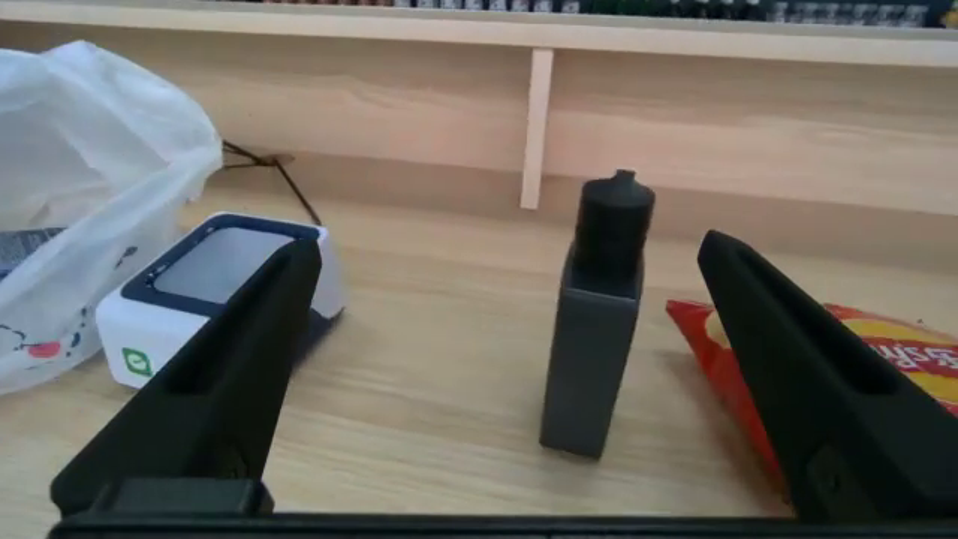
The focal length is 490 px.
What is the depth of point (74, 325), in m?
0.279
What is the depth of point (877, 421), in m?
0.070
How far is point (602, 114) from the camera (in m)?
0.542
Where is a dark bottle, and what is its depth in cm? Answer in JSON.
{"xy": [596, 360], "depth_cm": 21.6}
